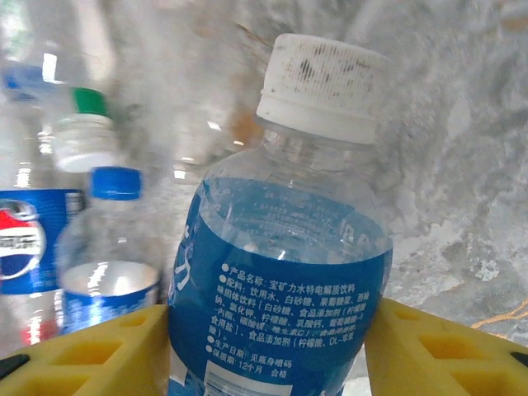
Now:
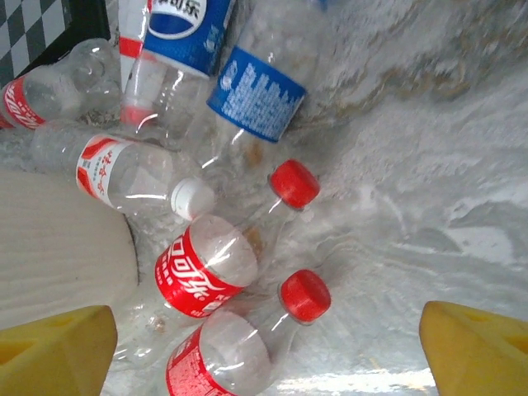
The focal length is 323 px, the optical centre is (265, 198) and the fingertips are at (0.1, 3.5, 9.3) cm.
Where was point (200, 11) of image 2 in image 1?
[39, 240]
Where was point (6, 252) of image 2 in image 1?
out of view
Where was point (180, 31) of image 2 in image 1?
[25, 265]
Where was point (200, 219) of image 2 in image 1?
out of view
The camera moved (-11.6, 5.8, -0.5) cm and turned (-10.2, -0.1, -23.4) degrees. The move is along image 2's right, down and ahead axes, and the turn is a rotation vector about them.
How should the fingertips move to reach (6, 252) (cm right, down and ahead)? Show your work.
Same point in image 1: out of view, so can't triangulate
Depth by eye: about 23.6 cm
Right of the camera: about -19.2 cm
Down from the camera: about 4.0 cm
Offset = (right, down, depth) - fingertips = (-19.2, 4.0, 23.6) - (0.1, 3.5, 9.3) = (-19.3, 0.5, 14.3) cm
Between the fingers? no
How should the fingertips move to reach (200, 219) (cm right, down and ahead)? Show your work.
Same point in image 1: out of view, so can't triangulate
Depth by eye: about 23.1 cm
Right of the camera = (x - centre x) * depth / focal length = (200 - 265) * 23.1 / 323 = -4.6 cm
Down from the camera = (y - centre y) * depth / focal length = (219 - 198) * 23.1 / 323 = 1.5 cm
Offset = (right, down, depth) - fingertips = (-4.6, 1.5, 23.1) - (0.1, 3.5, 9.3) = (-4.7, -2.0, 13.8) cm
Between the fingers? no
